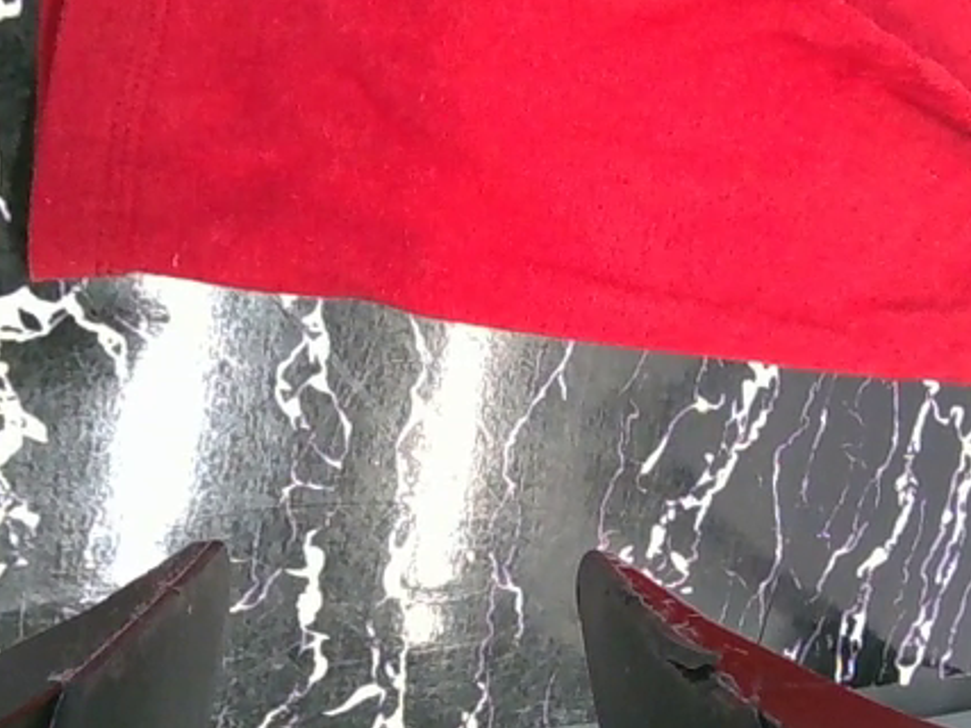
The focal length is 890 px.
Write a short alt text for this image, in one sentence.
A gripper reaches toward red fabric lying on a shiny black surface with white veins.
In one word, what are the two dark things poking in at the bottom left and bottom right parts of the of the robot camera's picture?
Gripper
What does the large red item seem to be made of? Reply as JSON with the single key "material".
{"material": "fabric"}
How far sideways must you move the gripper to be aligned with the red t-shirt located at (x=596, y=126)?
2.5 inches to the right
